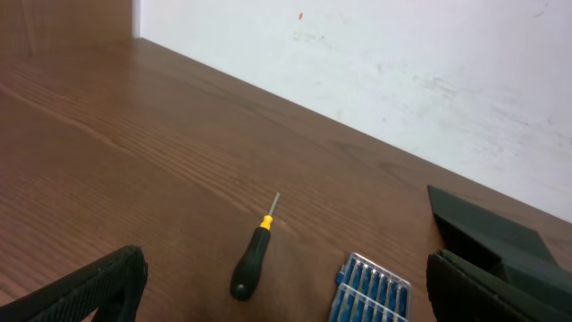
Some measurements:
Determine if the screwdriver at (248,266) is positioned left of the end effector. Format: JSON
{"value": true}

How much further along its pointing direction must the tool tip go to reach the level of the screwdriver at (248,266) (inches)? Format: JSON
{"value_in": 4.7}

